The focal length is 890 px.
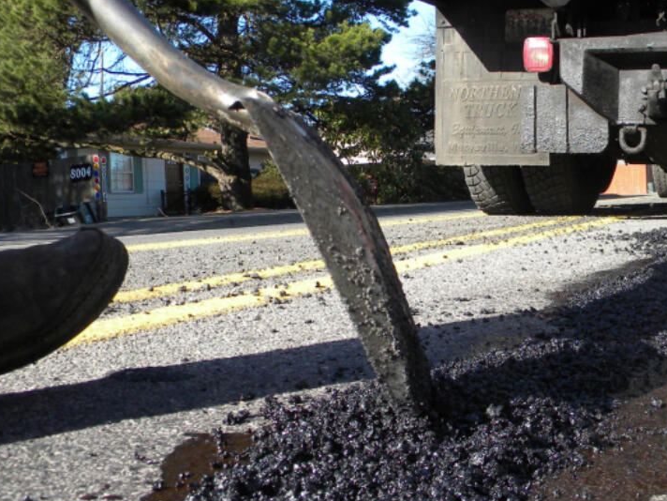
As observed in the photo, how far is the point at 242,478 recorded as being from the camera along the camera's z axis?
138 centimetres

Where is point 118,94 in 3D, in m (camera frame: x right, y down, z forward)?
(-3.78, -2.78, 16.22)

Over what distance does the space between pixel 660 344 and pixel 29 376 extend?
161 cm

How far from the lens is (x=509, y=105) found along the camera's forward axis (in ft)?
19.9

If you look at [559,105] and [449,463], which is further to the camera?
[559,105]

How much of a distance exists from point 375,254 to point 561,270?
2.58 meters

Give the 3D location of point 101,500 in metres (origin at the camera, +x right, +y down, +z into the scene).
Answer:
(-0.35, 0.38, 1.41)

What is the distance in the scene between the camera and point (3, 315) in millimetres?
1883

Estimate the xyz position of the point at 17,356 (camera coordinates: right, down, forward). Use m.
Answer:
(-0.65, 0.22, 1.93)

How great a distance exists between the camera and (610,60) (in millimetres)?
5389

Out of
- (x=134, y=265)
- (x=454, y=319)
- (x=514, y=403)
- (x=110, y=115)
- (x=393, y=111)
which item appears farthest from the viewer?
(x=393, y=111)

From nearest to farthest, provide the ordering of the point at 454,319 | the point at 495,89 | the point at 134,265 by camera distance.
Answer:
1. the point at 454,319
2. the point at 134,265
3. the point at 495,89

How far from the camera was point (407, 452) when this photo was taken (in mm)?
1473

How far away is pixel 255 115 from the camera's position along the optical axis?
1.54m

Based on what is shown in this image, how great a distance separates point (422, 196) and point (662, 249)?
19140 millimetres

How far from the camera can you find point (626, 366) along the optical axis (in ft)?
6.90

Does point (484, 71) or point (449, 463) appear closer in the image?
point (449, 463)

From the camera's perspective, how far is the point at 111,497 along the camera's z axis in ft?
4.65

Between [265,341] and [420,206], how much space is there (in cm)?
1244

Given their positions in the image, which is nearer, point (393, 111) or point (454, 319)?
point (454, 319)

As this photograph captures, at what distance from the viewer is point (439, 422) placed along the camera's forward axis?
1.58 meters

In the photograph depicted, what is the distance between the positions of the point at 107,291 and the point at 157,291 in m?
1.72

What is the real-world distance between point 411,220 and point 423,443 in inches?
285
